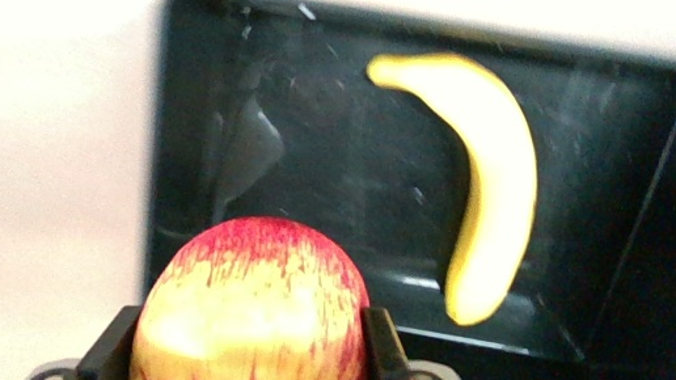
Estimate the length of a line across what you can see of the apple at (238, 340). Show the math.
Real size ≈ 5.9 cm
Endpoints: (132, 340), (363, 340)
Size in pixels = 363 - 132 = 231 px
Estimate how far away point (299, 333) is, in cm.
11.8
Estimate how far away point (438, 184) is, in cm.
34.6
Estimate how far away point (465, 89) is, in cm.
29.4
